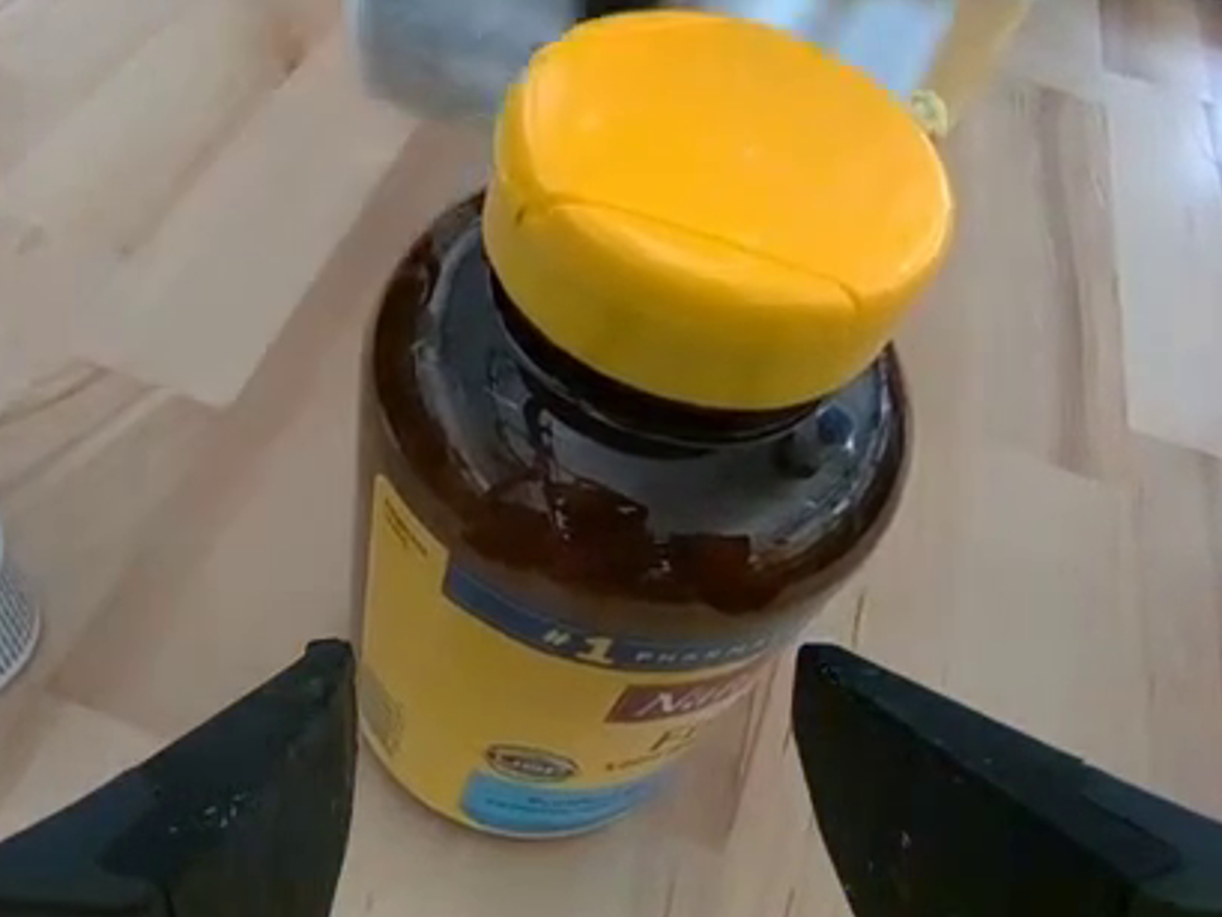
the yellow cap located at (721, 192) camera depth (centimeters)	9.2
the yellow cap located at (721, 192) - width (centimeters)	4.4
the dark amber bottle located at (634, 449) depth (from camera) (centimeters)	10.6
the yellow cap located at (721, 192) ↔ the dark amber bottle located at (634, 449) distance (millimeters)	28
